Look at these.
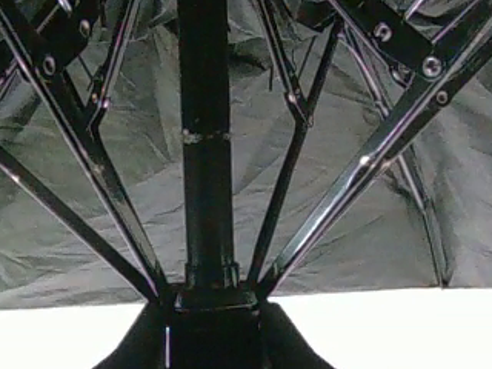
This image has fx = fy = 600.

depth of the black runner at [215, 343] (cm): 12.8
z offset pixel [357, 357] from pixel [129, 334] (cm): 60.7
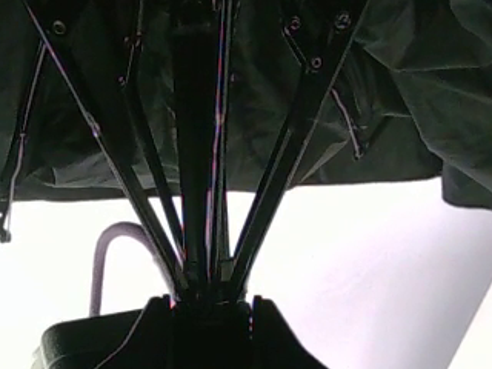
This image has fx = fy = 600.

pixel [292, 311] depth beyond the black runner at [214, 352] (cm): 61.6
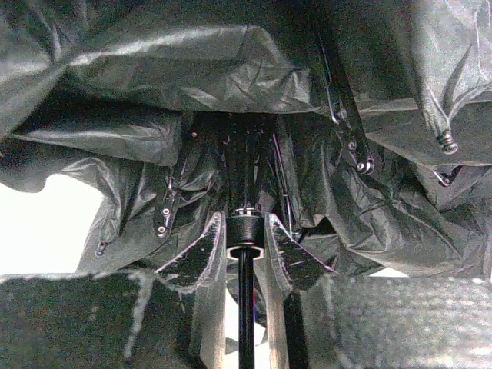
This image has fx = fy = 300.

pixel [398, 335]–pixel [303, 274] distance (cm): 4.7
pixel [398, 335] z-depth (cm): 3.0
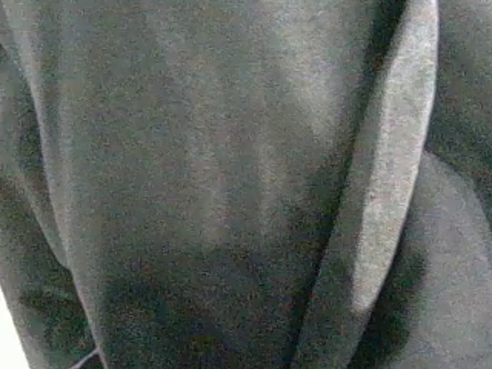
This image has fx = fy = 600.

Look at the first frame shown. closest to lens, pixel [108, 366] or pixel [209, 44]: pixel [108, 366]
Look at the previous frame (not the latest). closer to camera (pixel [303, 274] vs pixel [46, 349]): pixel [46, 349]
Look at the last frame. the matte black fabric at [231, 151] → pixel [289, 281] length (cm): 1.8
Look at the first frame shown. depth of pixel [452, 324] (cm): 72.7
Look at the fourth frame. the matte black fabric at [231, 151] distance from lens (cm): 7.4
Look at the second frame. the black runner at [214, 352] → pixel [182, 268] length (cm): 2.0
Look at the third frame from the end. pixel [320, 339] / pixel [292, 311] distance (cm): 5.0
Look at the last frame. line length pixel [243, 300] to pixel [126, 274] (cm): 1.6
